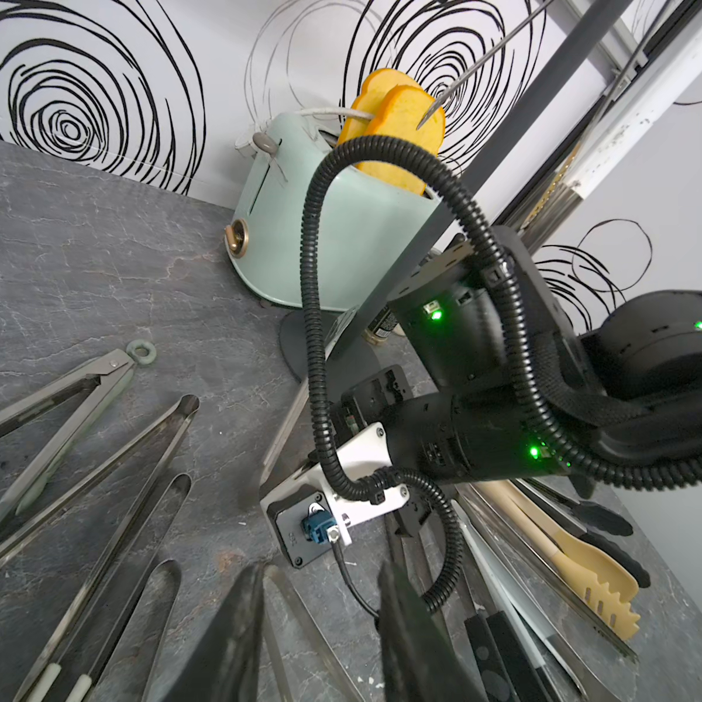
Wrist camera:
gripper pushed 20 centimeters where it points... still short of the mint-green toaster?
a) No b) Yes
b) Yes
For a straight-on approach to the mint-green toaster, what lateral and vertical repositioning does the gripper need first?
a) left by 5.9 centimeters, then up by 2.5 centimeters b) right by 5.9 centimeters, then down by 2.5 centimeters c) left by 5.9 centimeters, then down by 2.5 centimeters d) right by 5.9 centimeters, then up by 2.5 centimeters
d) right by 5.9 centimeters, then up by 2.5 centimeters
